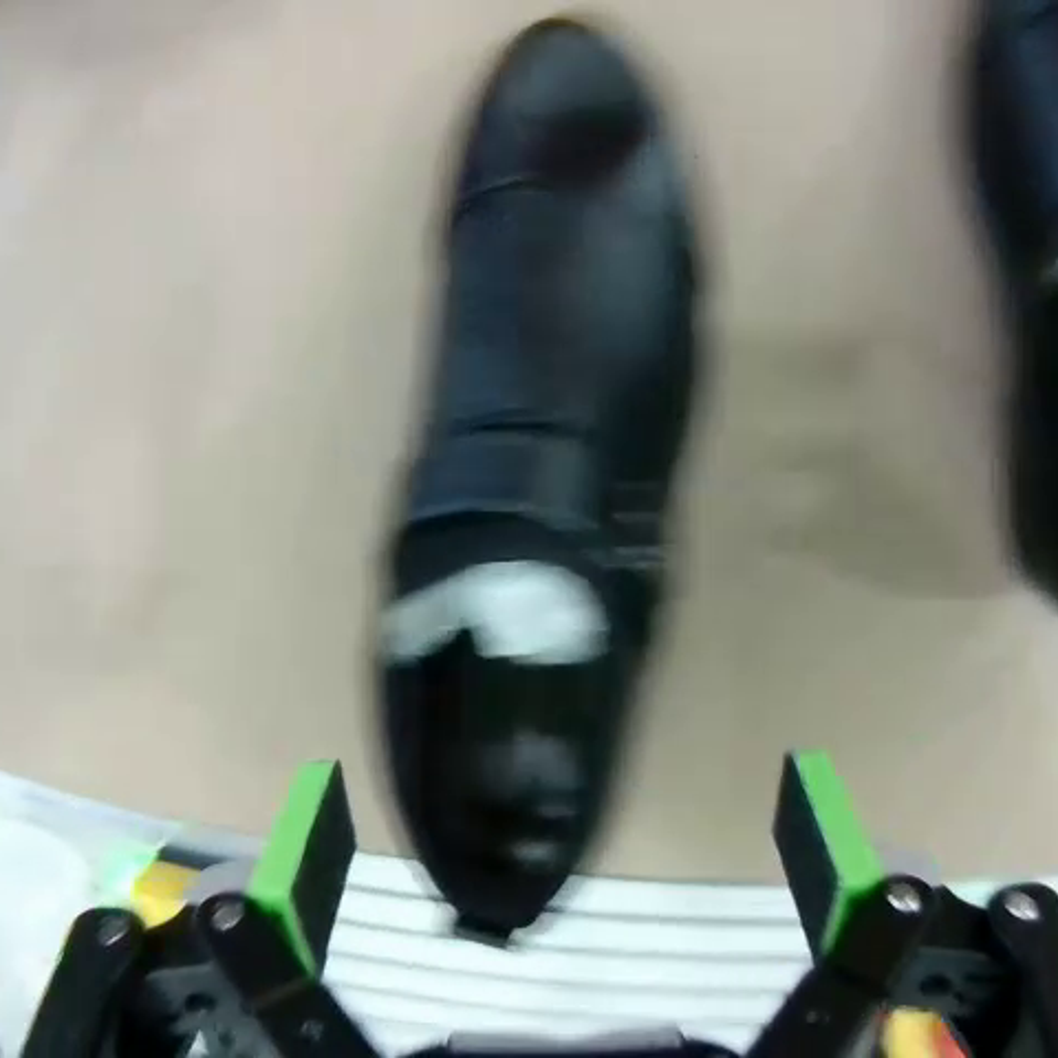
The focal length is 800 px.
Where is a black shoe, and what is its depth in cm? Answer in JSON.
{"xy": [525, 589], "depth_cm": 18.0}
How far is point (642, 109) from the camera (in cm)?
21.5
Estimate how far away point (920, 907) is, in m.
0.089
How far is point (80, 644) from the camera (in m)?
0.304
